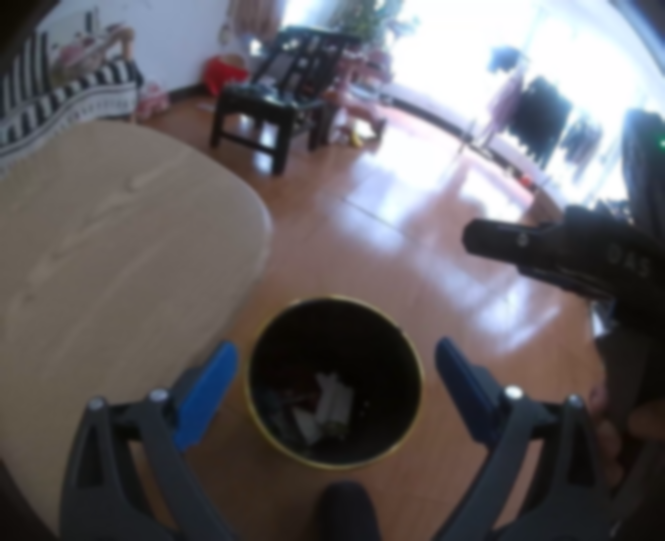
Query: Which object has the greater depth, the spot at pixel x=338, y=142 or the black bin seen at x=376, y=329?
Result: the spot at pixel x=338, y=142
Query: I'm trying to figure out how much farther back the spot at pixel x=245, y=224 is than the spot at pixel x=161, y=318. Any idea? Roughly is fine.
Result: 55 mm
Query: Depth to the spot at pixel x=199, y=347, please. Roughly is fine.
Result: 111 mm
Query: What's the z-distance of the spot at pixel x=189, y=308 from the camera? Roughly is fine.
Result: 121 mm
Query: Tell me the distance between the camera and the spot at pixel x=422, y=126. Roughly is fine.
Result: 2195 mm
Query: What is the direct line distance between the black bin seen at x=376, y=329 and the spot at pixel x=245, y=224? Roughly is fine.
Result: 287 mm
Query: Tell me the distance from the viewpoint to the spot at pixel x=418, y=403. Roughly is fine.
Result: 305 mm
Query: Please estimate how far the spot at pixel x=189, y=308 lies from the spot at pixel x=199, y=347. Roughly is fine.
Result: 23 mm
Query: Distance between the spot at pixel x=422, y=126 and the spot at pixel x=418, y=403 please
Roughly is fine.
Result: 2619 mm
